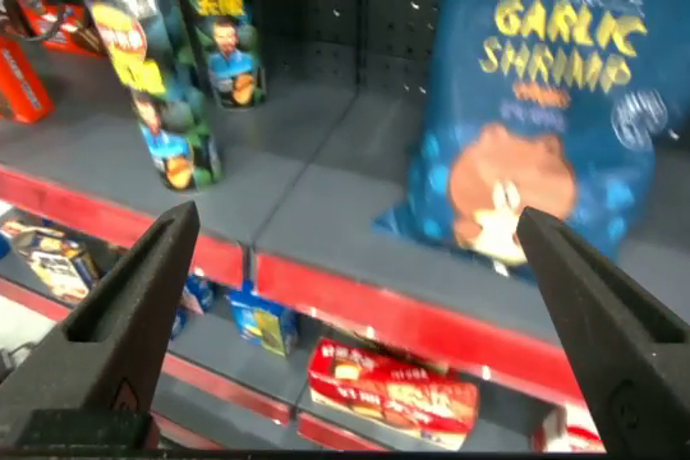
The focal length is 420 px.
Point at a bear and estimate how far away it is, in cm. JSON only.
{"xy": [510, 171], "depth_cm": 29.9}
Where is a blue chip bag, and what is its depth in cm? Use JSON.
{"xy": [567, 77], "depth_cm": 29.3}
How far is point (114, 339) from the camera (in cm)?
7.6
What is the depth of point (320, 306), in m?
0.37
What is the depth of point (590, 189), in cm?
28.2
